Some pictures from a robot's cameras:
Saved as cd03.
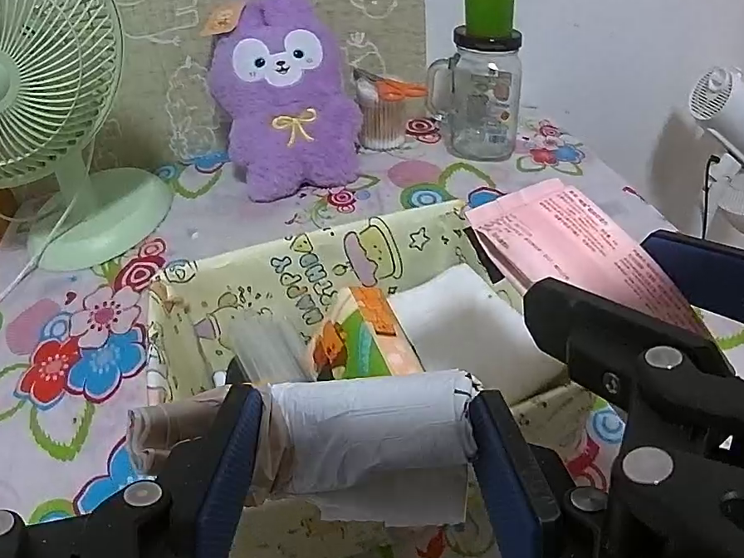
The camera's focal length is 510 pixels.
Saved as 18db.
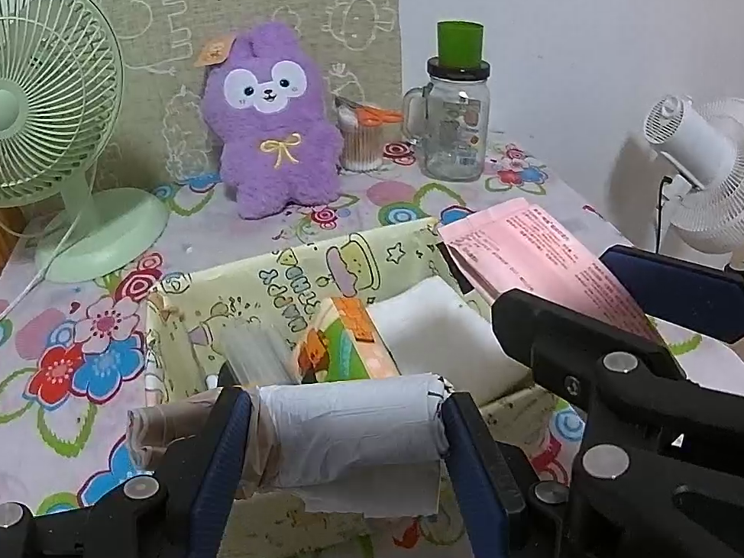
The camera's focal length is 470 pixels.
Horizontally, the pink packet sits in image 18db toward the right.
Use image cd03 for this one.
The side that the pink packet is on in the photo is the right.
